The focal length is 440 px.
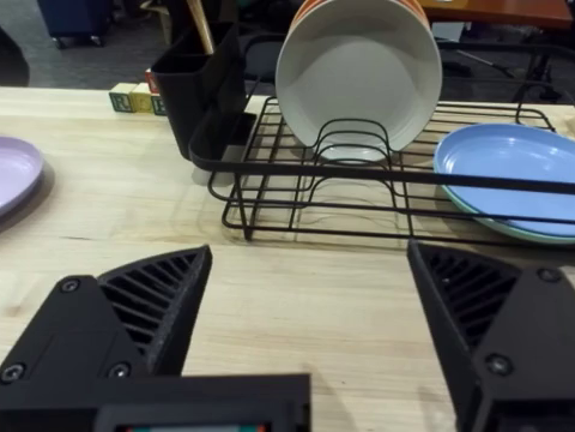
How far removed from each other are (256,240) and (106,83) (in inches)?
110.70

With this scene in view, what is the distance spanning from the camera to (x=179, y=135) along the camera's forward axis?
1.439ft

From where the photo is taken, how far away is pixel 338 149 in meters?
0.501

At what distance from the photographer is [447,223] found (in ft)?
1.387

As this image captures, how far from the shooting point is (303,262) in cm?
39.3

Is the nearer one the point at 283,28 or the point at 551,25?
the point at 551,25

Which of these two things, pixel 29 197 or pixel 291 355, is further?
pixel 29 197

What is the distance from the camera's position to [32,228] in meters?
0.436

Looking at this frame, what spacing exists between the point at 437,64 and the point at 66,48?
3.563 metres

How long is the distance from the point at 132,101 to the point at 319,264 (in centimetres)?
37.7

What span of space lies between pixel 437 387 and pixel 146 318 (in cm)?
23.6

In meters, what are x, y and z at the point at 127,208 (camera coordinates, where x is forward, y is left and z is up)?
(0.457, 0.164, 0.008)

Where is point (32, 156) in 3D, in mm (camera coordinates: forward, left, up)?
(504, 287, 67)

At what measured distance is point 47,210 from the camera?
45.7cm

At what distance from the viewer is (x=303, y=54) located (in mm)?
474

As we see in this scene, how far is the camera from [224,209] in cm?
42.9

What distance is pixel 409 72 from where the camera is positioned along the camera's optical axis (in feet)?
1.531

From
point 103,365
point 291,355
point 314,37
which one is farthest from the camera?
point 314,37

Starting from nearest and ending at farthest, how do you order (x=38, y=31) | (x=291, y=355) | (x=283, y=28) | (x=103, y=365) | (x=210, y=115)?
1. (x=103, y=365)
2. (x=291, y=355)
3. (x=210, y=115)
4. (x=283, y=28)
5. (x=38, y=31)

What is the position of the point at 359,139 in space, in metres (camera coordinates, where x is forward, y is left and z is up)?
(0.496, -0.083, 0.087)

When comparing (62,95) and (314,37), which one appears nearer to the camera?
(314,37)

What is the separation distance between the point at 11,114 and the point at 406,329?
0.594 meters

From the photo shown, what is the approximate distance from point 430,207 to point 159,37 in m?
3.534
